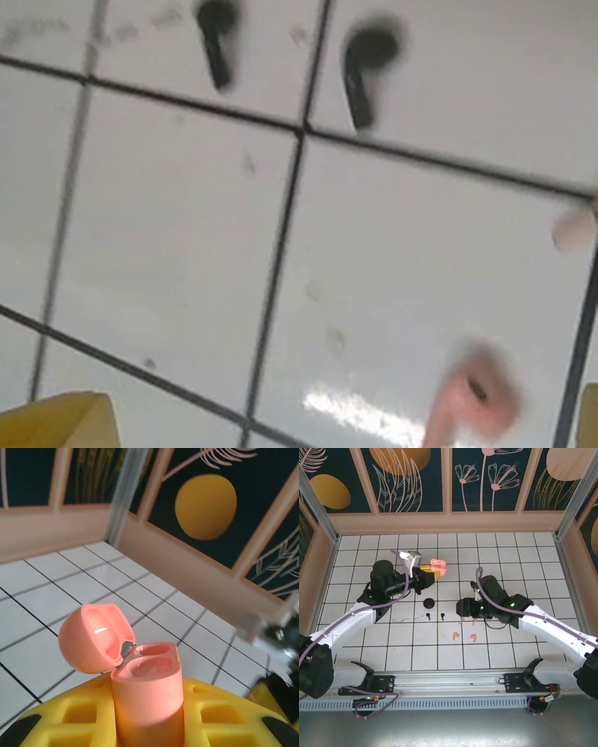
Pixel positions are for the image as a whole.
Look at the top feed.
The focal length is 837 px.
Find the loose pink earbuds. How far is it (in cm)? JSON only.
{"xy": [466, 402], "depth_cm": 23.1}
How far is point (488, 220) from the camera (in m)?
0.241
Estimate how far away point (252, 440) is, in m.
0.277
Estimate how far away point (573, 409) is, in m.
0.227
